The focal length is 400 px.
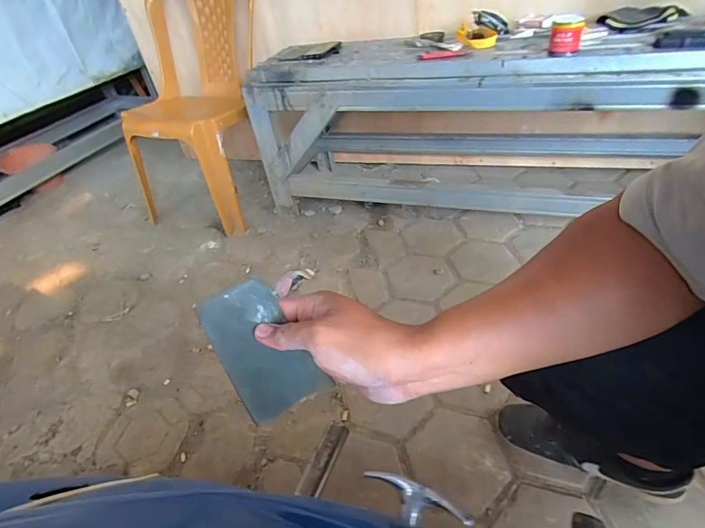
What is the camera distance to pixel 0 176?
5.705ft

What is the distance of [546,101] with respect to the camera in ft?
3.158

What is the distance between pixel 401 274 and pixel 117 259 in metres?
0.976

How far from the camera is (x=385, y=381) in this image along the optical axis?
0.326 m

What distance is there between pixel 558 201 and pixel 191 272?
45.34 inches

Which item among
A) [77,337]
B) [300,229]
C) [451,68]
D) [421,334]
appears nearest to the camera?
[421,334]

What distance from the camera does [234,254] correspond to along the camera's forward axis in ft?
4.539

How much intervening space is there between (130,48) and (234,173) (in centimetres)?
91.1

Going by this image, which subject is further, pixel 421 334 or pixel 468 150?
pixel 468 150

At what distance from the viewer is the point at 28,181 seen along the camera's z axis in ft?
5.917

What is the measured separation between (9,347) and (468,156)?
1639mm

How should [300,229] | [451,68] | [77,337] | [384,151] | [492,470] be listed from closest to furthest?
[492,470], [451,68], [77,337], [300,229], [384,151]

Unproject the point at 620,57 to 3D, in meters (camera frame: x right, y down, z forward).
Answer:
(0.603, -0.465, 0.903)

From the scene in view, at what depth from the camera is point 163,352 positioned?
43.09 inches

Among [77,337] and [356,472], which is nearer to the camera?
[356,472]

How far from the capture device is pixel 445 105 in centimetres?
105.7

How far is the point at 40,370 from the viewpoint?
1078 mm

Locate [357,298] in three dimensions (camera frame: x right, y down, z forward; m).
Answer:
(0.014, 0.101, 1.175)

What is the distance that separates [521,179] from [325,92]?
86.9cm

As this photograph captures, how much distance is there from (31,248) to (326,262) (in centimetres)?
108.1

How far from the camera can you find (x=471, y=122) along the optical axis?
4.742 ft

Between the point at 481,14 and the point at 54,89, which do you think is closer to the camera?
the point at 481,14

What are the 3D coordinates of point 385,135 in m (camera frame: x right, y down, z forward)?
(0.131, -0.514, 1.603)
